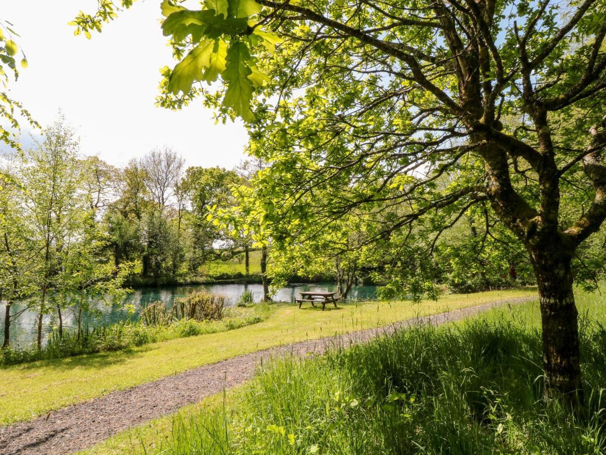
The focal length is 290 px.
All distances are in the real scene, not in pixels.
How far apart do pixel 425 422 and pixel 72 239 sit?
14009 millimetres

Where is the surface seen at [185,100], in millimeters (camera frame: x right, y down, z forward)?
(-1734, -1873, 4255)

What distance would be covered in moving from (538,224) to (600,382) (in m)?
1.78

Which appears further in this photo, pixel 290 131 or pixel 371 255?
pixel 371 255

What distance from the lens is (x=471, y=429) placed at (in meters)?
2.48

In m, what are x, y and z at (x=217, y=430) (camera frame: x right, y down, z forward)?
(-0.77, 1.83, 2.59)

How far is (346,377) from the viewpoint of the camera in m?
3.84

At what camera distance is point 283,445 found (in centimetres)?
239

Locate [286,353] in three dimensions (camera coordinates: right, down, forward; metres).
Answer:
(-0.28, 2.11, 4.80)

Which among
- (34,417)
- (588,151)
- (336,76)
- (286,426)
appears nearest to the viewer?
(588,151)

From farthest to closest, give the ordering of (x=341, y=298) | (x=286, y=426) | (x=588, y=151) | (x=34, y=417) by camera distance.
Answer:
(x=341, y=298)
(x=34, y=417)
(x=286, y=426)
(x=588, y=151)

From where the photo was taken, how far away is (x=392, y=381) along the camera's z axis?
151 inches

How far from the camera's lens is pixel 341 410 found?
289 centimetres

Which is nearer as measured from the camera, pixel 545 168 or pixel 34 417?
pixel 545 168

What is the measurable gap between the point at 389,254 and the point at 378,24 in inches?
162

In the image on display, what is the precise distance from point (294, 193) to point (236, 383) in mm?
4993

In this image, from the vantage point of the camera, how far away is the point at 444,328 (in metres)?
5.76

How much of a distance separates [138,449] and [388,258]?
4.83 m

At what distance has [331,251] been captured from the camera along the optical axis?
4981mm

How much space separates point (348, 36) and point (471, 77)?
1.70m

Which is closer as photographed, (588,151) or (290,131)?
(588,151)

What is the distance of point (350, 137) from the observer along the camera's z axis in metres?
4.15

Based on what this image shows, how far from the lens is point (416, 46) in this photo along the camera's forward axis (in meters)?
5.23
